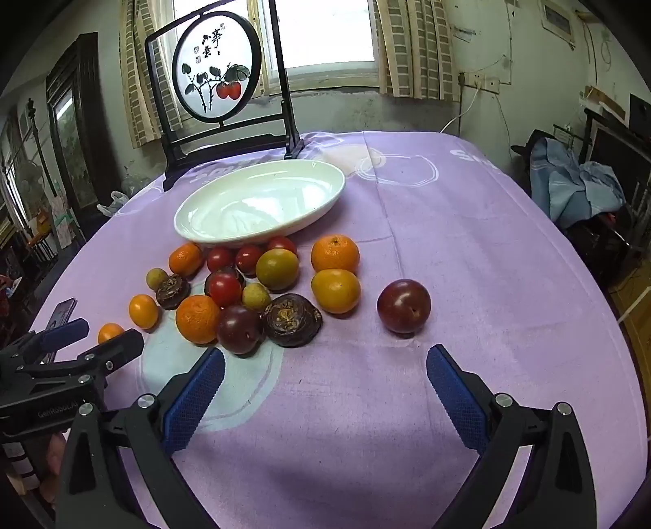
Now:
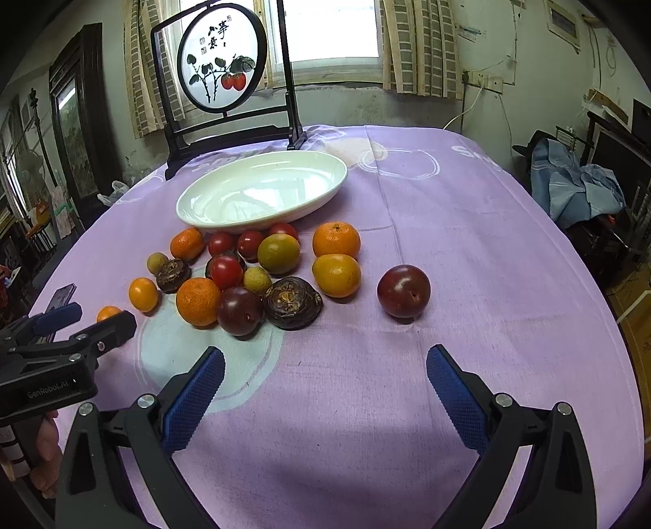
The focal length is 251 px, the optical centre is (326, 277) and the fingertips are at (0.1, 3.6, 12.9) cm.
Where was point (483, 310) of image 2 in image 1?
[484, 321]
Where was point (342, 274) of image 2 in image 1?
[341, 291]
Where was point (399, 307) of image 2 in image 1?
[399, 323]
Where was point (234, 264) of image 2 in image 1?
[233, 281]
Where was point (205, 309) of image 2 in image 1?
[204, 327]
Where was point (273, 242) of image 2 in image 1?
[271, 258]
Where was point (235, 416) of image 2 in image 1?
[237, 434]
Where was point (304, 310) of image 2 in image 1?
[303, 328]
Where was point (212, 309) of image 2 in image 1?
[211, 327]
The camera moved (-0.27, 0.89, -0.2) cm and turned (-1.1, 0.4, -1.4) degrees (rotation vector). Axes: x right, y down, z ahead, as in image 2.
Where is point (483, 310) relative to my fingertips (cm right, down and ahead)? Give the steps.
Match in image 1: (484, 321)
Lens distortion: too large to triangulate
Depth by eye ≈ 18.4 cm
Right of the camera ≈ 13.5 cm
Down from the camera ≈ 2.9 cm
From the fingertips = (right, down, depth) − fingertips = (13.5, 2.9, 18.4) − (0.1, 3.6, 12.9) = (13.4, -0.7, 5.5) cm
Is that point where the fingertips would close? no
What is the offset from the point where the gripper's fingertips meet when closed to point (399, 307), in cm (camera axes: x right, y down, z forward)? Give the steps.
Match in image 1: (399, 323)
Lens distortion: small
With the camera's turn undone = (399, 323) rotated by (1.1, -0.4, 1.4) degrees = (396, 320)
Shift in y = 320 − 307 = 13 px
Pixels from centre = 320 − 277 = 43 px
Depth = (focal length × move down − pixels from centre × move ahead) ÷ shift = (251 × 0.89 − 43 × (-0.2)) ÷ 13 = (223.39 − (-8.6)) ÷ 13 = 231.99 ÷ 13 = 17.8 cm
Right of the camera = (x − centre x) × depth ÷ focal length = (399 − 326) × 17.8 ÷ 251 = 5.2 cm
Down from the camera = (y − centre y) × depth ÷ focal length = (307 − 277) × 17.8 ÷ 251 = 2.1 cm
From the fingertips = (right, down, depth) − fingertips = (5.2, 2.1, 17.8) − (0.1, 3.6, 12.9) = (5.1, -1.5, 4.9) cm
Is that point where the fingertips would close? no
